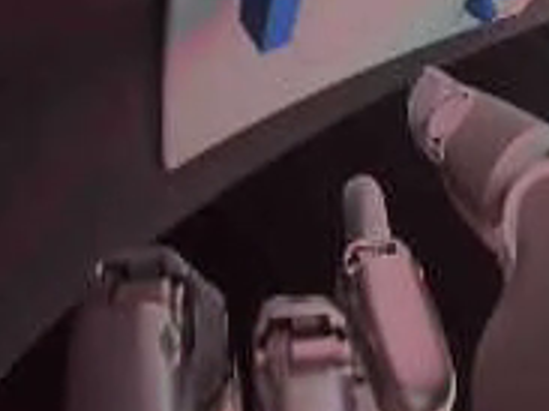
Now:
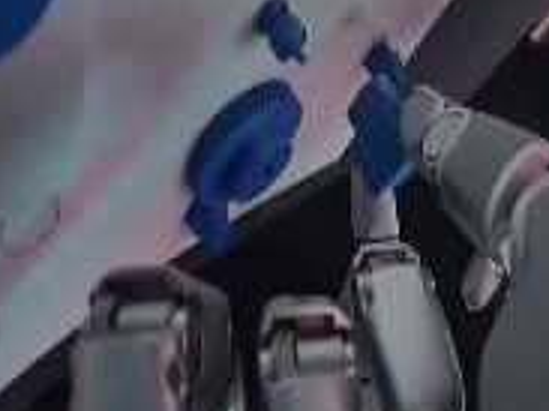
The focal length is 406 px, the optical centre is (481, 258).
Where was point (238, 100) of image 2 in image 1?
out of view
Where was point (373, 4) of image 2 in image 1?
out of view
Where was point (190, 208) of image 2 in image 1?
out of view
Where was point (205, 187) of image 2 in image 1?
out of view
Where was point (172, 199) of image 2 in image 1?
out of view
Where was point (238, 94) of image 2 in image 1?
out of view
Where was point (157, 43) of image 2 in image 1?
out of view
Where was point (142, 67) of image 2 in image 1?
out of view
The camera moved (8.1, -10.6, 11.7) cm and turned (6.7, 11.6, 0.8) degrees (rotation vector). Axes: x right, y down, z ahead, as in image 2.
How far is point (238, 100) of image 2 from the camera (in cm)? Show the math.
Match in image 1: out of view, so can't triangulate
Depth ≈ 14.9 cm
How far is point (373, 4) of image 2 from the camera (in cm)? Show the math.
Match in image 1: out of view, so can't triangulate
Depth ≈ 18.6 cm
